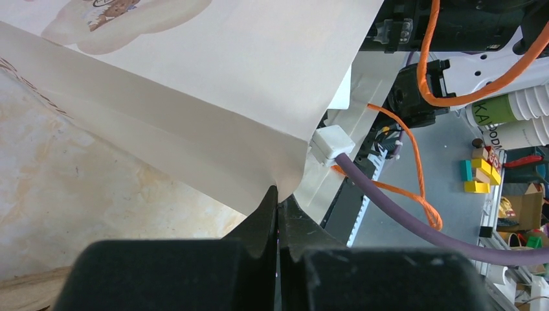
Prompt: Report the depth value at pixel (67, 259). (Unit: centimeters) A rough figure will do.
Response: Approximately 26cm

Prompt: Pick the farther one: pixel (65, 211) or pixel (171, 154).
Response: Pixel (65, 211)

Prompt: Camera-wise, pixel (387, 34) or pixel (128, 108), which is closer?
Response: Pixel (128, 108)

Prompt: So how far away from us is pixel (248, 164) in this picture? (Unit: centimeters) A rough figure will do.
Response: Approximately 13cm

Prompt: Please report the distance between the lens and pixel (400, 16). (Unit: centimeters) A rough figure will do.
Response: Approximately 17cm

